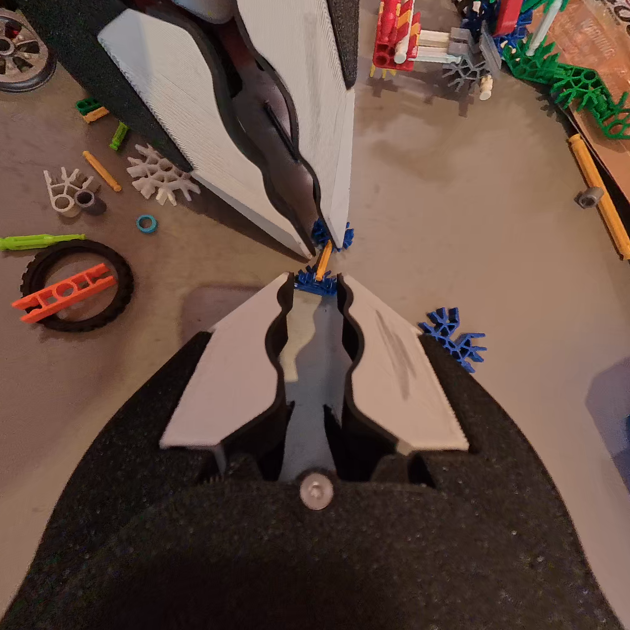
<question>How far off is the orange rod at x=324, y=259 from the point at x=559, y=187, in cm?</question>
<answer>16.4 cm</answer>
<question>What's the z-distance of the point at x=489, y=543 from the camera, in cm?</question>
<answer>4.6 cm</answer>
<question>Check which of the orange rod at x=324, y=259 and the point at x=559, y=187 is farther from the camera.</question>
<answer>the point at x=559, y=187</answer>
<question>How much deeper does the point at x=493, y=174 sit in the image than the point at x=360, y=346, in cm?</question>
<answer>8.2 cm</answer>
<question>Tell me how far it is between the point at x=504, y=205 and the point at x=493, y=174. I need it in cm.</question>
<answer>2.1 cm</answer>
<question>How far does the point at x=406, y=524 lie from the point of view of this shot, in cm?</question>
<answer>4.8 cm</answer>
